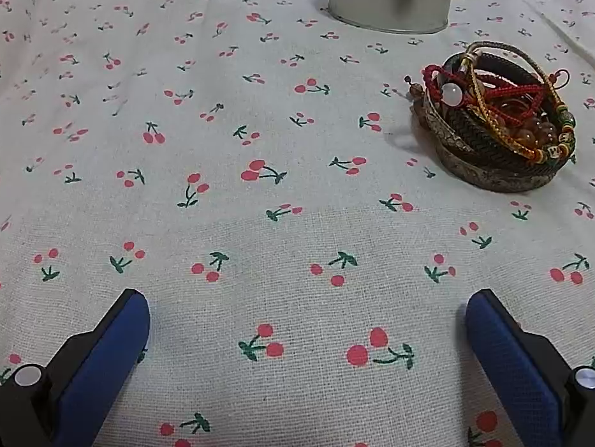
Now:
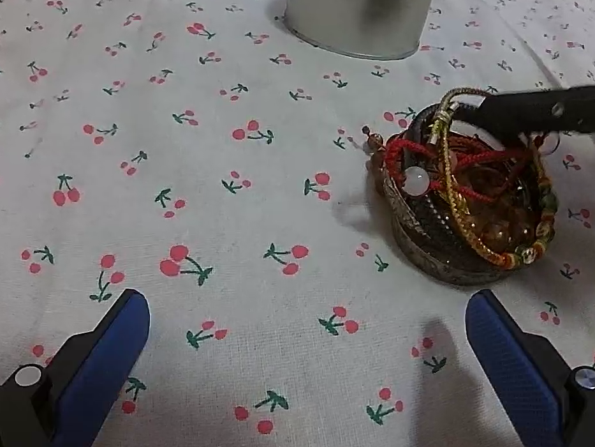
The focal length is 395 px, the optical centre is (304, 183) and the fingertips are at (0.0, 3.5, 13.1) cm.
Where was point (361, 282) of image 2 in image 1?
[413, 182]
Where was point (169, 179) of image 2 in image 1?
[243, 119]
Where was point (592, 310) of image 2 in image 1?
out of view
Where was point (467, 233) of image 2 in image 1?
[499, 133]
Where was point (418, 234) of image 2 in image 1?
[459, 148]
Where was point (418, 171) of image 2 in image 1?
[452, 86]
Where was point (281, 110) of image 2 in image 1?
[334, 71]
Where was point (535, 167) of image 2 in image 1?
[552, 97]
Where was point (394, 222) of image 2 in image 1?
[437, 145]
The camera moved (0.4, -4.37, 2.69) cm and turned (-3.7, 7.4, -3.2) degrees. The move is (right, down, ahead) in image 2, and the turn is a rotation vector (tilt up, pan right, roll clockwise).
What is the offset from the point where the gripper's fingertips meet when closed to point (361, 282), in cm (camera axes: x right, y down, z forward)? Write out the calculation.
Match in image 1: (413, 182)
Lens distortion: small
Corrected for the turn = (413, 182) rotated by (3.7, -7.4, 3.2) degrees = (360, 161)
Disparity in y = 161 - 282 = -121 px
Pixels from centre = 161 - 183 = -22 px
Depth = (focal length * move down - pixels from centre * move ahead) / disparity = (395 * (-4.37) - (-22) * 2.69) / (-121) = (-1726.15 - (-59.18)) / (-121) = -1666.97 / (-121) = 13.8 cm
Right of the camera = (x - centre x) * depth / focal length = (361 - 304) * 13.8 / 395 = 2.0 cm
Down from the camera = (y - centre y) * depth / focal length = (282 - 183) * 13.8 / 395 = 3.5 cm
Offset = (right, down, depth) - fingertips = (2.0, 3.5, 13.8) - (0.0, 3.5, 13.1) = (2.0, 0.0, 0.7) cm
Would closing now pinch that exact spot? maybe
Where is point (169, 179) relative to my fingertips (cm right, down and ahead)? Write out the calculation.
Match in image 1: (243, 119)
Lens distortion: small
Corrected for the turn = (243, 119) rotated by (3.7, -7.4, 3.2) degrees = (193, 85)
Disparity in y = 85 - 179 = -94 px
Pixels from centre = 85 - 183 = -98 px
Depth = (focal length * move down - pixels from centre * move ahead) / disparity = (395 * (-4.37) - (-98) * 2.69) / (-94) = (-1726.15 - (-263.62)) / (-94) = -1462.53 / (-94) = 15.6 cm
Right of the camera ≈ -5.6 cm
Down from the camera ≈ -0.2 cm
Offset = (right, down, depth) - fingertips = (-5.6, -0.2, 15.6) - (0.0, 3.5, 13.1) = (-5.6, -3.7, 2.5) cm
Would closing now pinch that exact spot? no
